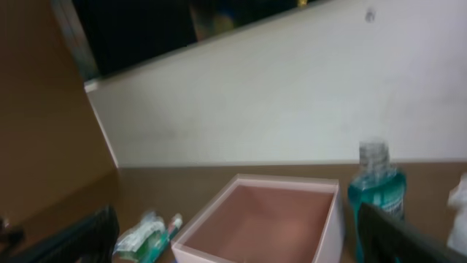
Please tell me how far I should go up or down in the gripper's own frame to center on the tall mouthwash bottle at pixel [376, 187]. Down 10.9cm.
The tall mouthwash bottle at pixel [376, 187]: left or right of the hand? Right.
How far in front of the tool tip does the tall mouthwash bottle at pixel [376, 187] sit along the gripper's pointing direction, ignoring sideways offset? About 16.0cm.
